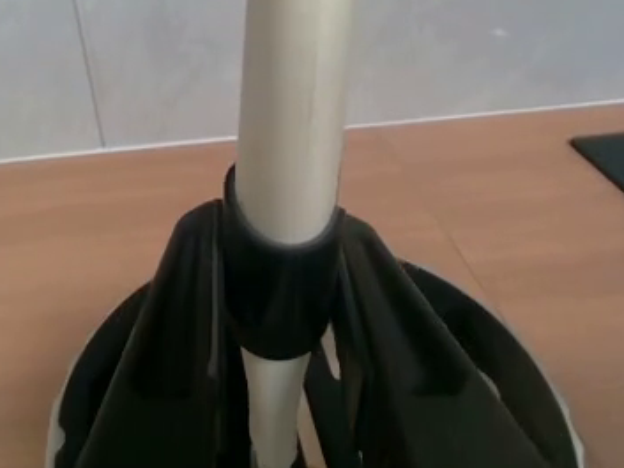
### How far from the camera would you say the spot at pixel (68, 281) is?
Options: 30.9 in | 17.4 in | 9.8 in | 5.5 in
17.4 in

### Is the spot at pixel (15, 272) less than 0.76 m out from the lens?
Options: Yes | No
Yes

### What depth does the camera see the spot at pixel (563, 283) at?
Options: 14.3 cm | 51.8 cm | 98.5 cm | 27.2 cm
51.8 cm

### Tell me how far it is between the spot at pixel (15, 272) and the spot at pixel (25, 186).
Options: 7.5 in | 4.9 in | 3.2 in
4.9 in

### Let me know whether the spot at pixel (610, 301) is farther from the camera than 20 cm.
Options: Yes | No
Yes

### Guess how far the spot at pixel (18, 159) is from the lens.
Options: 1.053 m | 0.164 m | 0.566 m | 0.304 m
0.566 m

